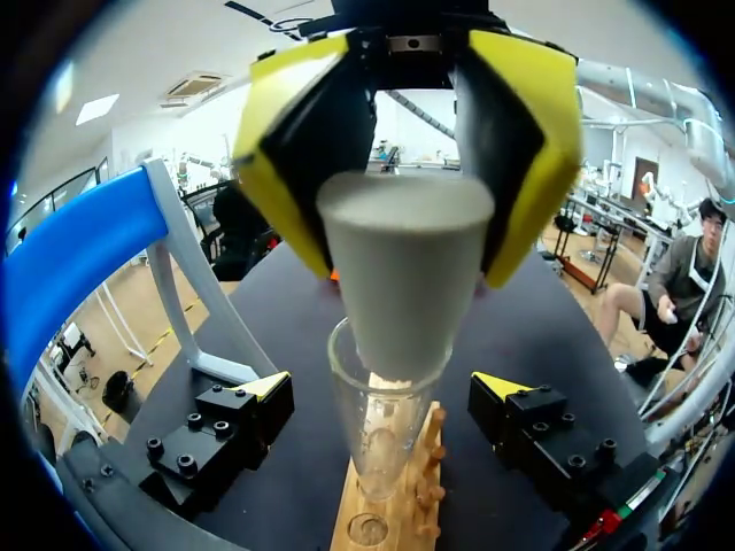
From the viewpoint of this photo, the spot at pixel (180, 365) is 266 mm away.
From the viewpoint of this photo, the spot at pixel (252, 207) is 984 mm away.
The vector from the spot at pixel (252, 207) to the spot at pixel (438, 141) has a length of 4543 mm.
